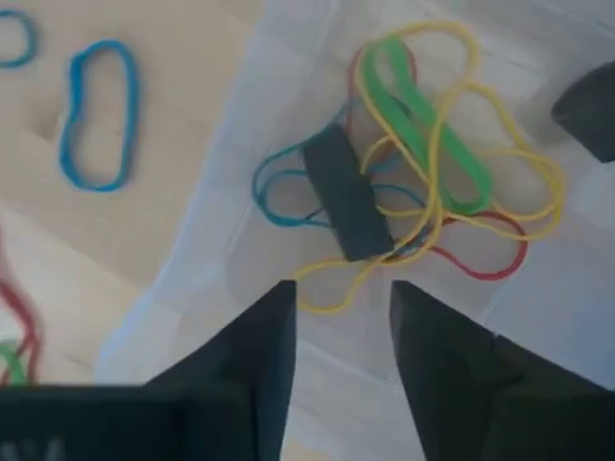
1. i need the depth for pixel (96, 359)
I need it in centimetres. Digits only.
23.9
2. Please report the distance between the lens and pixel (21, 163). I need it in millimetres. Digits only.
209
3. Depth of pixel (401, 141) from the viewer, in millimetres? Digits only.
160
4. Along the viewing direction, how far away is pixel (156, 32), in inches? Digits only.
6.9
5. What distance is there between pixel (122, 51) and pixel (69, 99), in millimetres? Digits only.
37
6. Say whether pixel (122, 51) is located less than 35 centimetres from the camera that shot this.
yep
